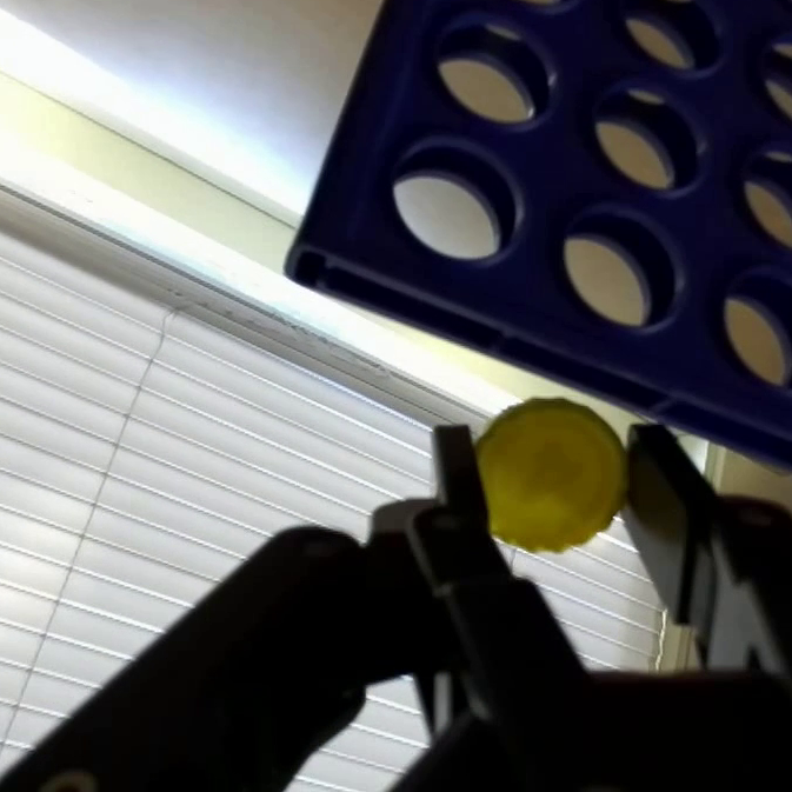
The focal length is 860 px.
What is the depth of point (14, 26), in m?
0.541
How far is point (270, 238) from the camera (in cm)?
68.8
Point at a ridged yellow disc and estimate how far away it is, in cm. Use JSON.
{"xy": [551, 480], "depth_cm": 15.5}
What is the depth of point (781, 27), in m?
0.192
